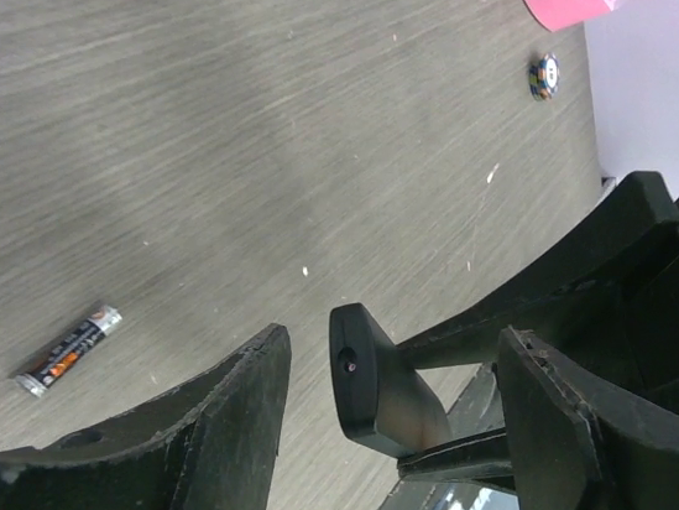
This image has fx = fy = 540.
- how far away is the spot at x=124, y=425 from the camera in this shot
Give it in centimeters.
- It's roughly 8.3 cm from the lens.
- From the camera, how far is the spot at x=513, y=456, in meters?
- I'd estimate 0.117 m.
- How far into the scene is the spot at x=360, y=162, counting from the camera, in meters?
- I'd estimate 0.348 m.
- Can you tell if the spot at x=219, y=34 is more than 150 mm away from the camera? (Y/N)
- Y
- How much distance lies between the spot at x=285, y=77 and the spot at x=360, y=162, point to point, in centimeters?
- The distance is about 7.4 cm.
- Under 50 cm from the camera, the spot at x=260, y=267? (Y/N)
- Y
